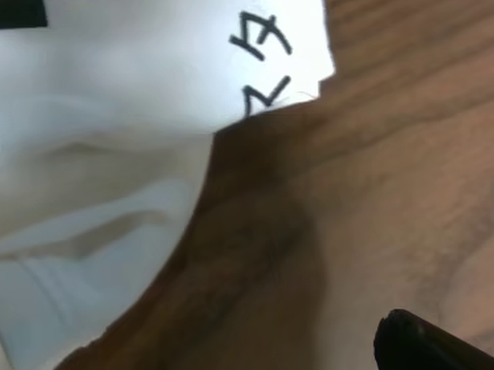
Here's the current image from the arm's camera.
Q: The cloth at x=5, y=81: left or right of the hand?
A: Left.
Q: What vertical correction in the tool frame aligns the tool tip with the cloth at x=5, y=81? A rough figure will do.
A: Up 0.06m.
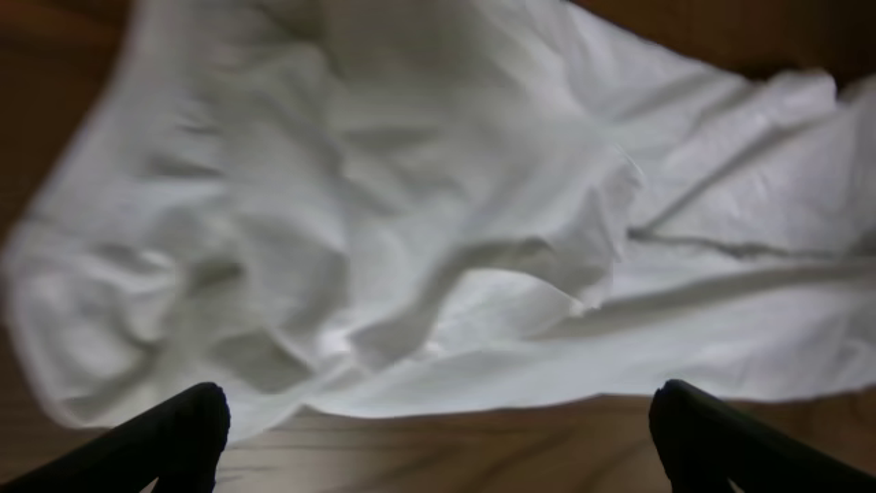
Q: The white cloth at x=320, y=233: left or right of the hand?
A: Left.
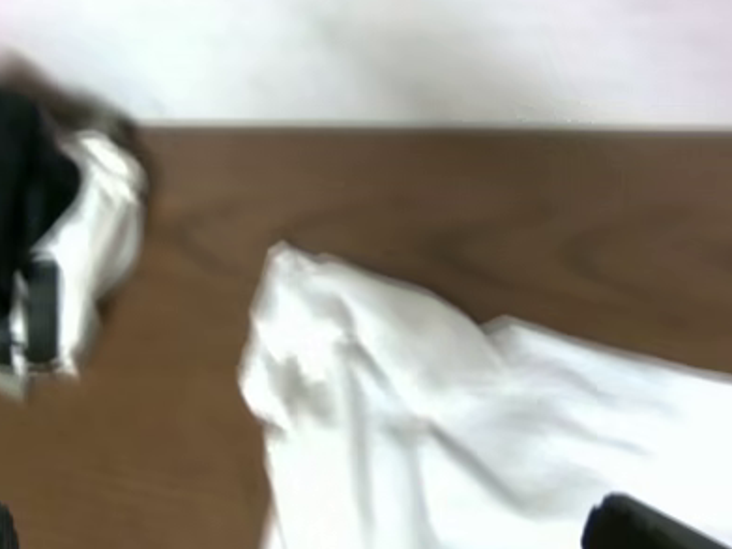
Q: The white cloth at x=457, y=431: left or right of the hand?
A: Right.
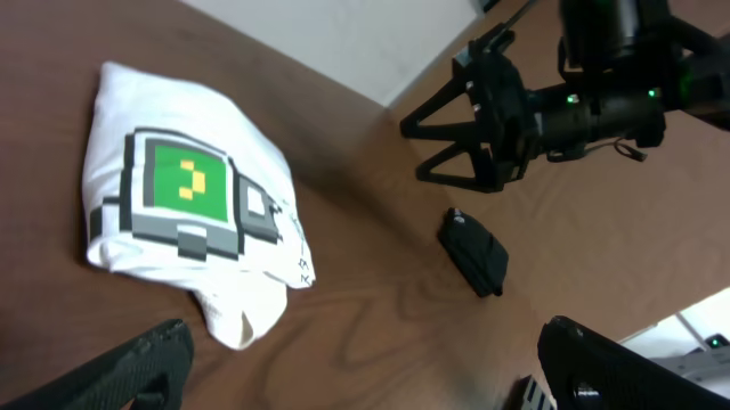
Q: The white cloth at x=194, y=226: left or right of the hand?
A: Left.
